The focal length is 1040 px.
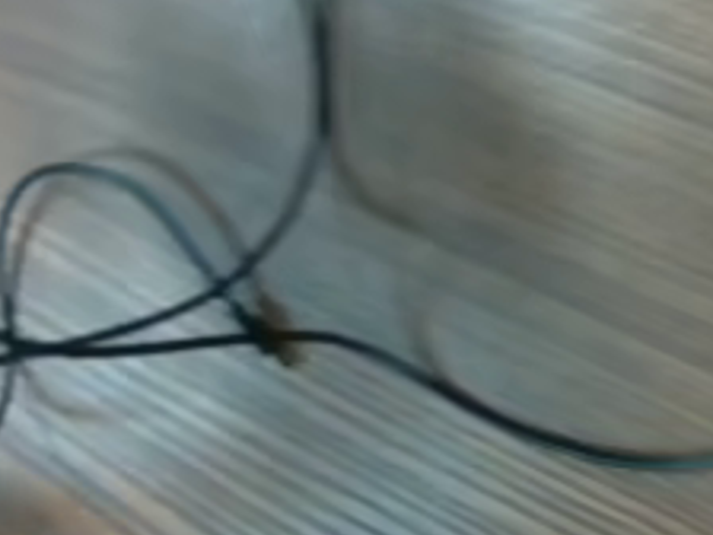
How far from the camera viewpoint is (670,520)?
29.8 cm

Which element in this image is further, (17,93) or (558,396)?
(17,93)

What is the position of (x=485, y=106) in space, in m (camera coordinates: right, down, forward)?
(0.039, -0.048, 0.308)

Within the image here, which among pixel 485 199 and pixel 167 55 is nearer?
pixel 485 199

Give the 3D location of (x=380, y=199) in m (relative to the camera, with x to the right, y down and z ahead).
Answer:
(0.009, -0.022, 0.333)

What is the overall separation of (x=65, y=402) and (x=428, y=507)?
0.530 ft

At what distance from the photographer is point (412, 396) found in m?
0.34

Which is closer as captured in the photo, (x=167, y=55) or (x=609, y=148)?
(x=609, y=148)

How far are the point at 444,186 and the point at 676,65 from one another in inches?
3.22

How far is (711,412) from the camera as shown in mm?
285

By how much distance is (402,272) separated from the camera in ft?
1.09

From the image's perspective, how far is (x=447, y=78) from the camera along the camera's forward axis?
0.31m

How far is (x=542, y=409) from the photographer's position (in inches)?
12.39

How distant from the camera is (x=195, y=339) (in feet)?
1.27

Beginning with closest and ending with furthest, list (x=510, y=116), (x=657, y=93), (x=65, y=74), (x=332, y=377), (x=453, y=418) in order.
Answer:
(x=657, y=93) < (x=510, y=116) < (x=453, y=418) < (x=332, y=377) < (x=65, y=74)

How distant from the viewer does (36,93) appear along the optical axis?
1.337ft

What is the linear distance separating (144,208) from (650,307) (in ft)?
0.62

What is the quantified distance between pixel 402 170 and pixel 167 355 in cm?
12.3

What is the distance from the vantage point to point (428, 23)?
31.4cm

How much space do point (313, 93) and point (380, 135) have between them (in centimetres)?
2.8

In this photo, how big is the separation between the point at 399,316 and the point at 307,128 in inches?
2.70

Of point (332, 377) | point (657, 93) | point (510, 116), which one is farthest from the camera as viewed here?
point (332, 377)

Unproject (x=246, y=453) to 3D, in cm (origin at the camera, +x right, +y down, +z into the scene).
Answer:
(-3.7, 6.6, 38.2)
